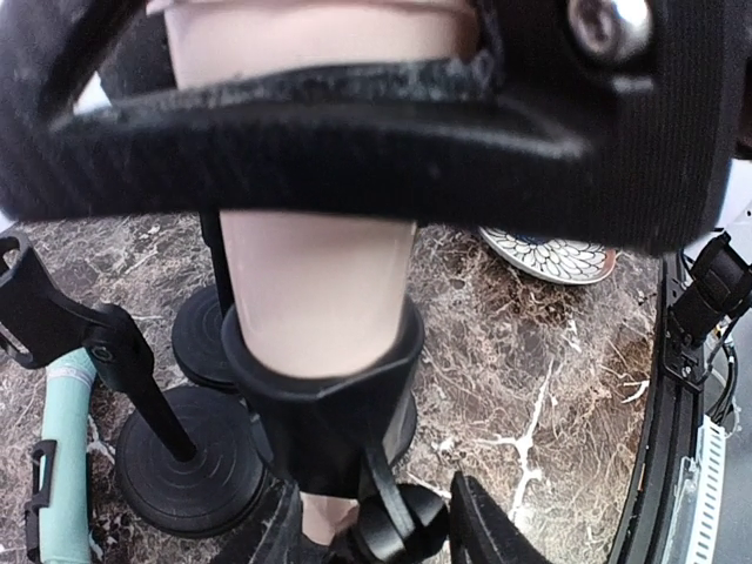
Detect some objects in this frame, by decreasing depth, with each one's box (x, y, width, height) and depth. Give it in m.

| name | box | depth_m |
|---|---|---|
| black cup holder stand | [172, 213, 65, 181] | 0.294 |
| black cup holder stand | [0, 233, 264, 305] | 0.227 |
| teal cylindrical tube | [39, 349, 57, 215] | 0.153 |

